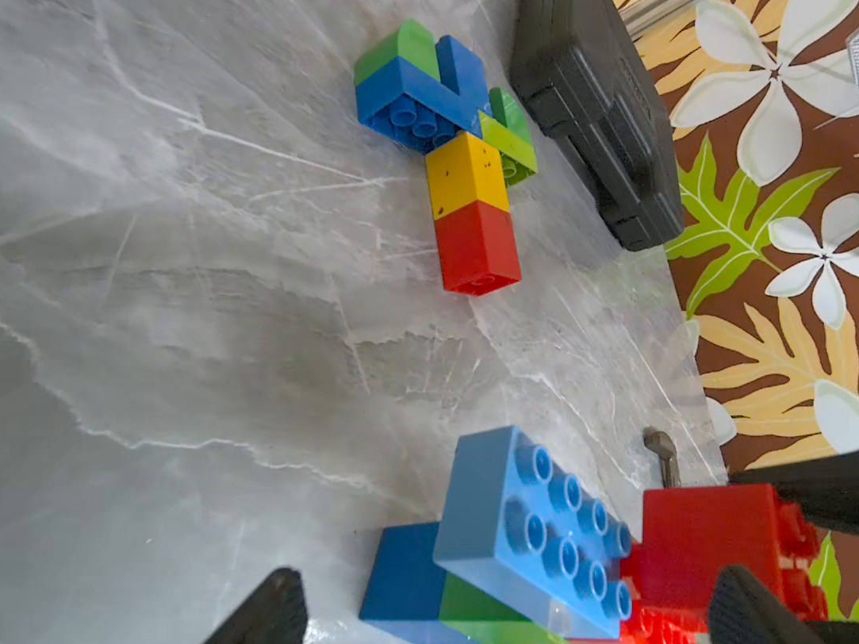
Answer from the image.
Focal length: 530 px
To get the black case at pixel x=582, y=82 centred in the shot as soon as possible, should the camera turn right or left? Right
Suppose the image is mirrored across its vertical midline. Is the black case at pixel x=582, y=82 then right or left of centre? Left
